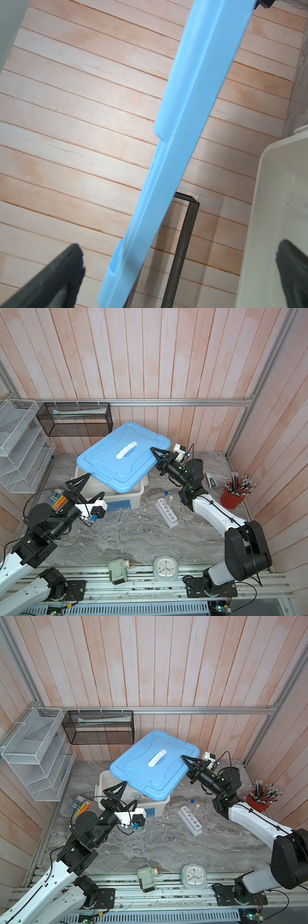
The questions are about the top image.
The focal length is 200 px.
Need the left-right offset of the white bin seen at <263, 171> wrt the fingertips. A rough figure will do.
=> For the white bin seen at <263, 171>: 18 cm to the right.
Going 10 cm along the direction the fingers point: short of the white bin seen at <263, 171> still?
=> yes
